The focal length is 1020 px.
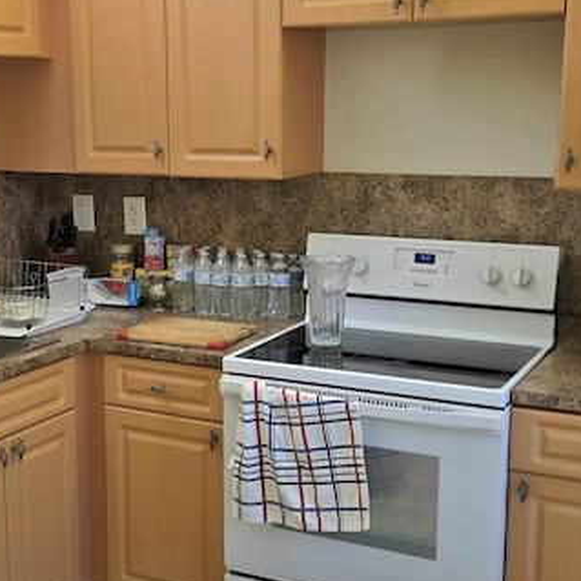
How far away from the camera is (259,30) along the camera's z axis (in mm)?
2869

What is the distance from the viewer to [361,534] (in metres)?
2.53

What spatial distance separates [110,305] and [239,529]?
0.97m

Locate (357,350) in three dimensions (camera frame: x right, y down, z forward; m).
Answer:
(0.18, 0.16, 2.77)

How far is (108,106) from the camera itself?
122 inches

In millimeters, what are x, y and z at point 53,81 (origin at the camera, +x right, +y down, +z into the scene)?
(-743, -656, 3176)

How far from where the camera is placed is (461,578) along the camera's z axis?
2.43 m

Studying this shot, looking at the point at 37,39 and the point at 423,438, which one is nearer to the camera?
the point at 423,438

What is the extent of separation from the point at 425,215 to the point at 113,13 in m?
1.10

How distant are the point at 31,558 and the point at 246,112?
138 cm

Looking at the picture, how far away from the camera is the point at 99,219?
3.51m

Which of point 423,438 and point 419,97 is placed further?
point 419,97

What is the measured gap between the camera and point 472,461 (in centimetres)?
238

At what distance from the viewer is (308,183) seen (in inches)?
125

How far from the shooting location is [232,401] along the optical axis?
2.62m

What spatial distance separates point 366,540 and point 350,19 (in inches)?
53.4

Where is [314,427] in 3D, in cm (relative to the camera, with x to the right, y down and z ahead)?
(6, 33, 247)

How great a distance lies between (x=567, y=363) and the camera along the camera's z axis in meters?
2.58

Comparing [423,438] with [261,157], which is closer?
[423,438]

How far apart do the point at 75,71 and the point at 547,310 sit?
5.13 feet

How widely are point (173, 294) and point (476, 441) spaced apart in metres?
1.24
